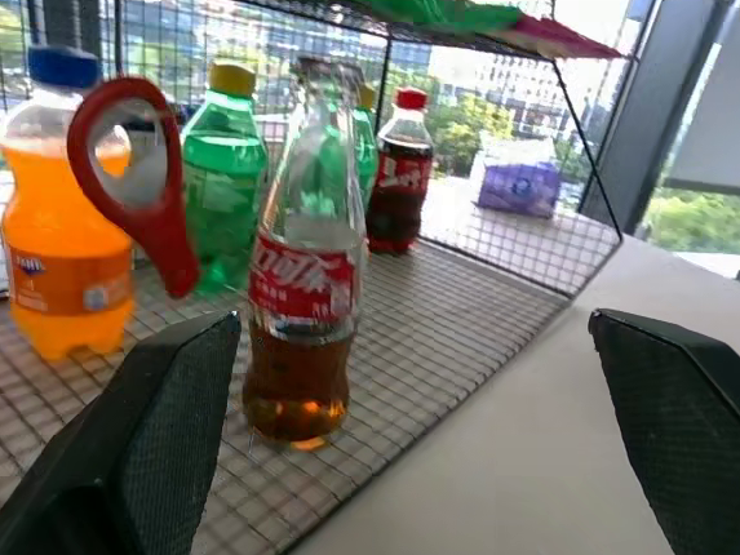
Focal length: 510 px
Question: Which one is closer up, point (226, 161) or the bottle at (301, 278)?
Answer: The bottle at (301, 278) sits closer.

